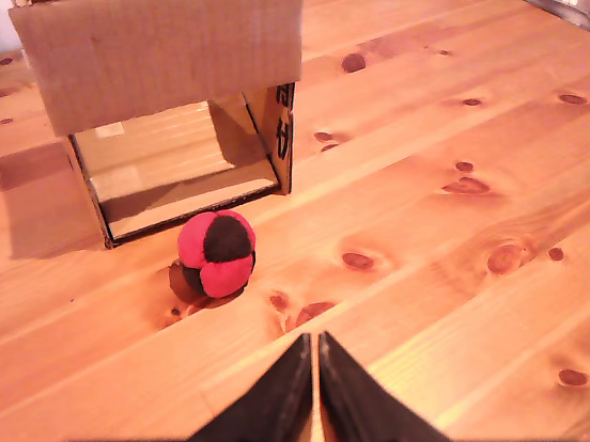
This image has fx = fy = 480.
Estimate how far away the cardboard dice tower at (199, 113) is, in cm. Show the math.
Physical size ≈ 15.6 cm
Opposite edges: (48, 113), (292, 113)
Apparent size = 292 − 48 = 244 px
Depth = focal length × physical size ÷ apparent size = 480 × 15.6 ÷ 244 = 30.7 cm
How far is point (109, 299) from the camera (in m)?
0.325
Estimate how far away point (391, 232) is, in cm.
37.4
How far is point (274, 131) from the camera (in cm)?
37.7
